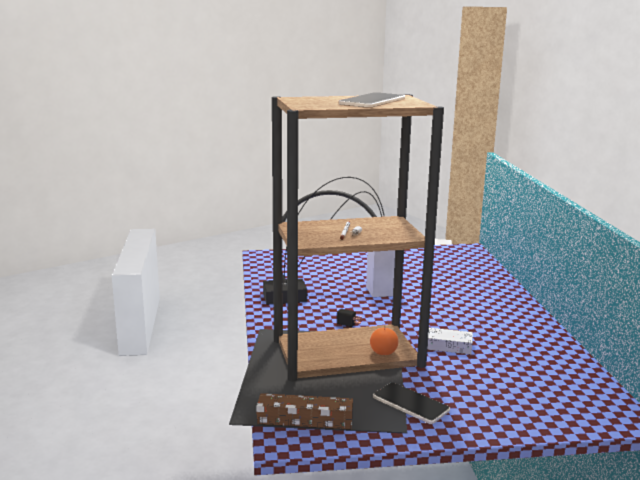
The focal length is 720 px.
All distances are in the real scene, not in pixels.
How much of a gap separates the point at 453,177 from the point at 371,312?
8.232ft

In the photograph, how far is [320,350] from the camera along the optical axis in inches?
64.22

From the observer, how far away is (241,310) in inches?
149.09

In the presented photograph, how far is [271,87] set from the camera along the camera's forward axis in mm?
4881

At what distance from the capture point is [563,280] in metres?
1.798

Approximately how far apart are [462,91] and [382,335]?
277.7 cm

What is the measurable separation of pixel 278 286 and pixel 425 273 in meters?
0.346

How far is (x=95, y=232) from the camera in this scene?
14.556 feet

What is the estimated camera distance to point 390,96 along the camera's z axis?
1.495m

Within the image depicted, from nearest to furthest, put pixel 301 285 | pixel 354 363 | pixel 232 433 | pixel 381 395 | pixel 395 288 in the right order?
pixel 381 395 < pixel 354 363 < pixel 395 288 < pixel 301 285 < pixel 232 433

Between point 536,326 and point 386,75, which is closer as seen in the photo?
point 536,326

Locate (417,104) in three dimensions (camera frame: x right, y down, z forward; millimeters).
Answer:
(197, -273, 1448)

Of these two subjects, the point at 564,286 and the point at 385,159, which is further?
the point at 385,159

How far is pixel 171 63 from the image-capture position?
14.509ft

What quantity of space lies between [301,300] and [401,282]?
323 mm

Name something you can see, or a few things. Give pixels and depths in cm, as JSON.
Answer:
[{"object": "box", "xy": [450, 341], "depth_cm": 166.2}, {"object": "plug", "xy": [347, 317], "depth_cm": 178.1}]

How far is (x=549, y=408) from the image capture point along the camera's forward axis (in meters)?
1.450

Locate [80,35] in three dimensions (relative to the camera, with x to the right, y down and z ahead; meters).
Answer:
(-1.356, -1.158, 4.065)
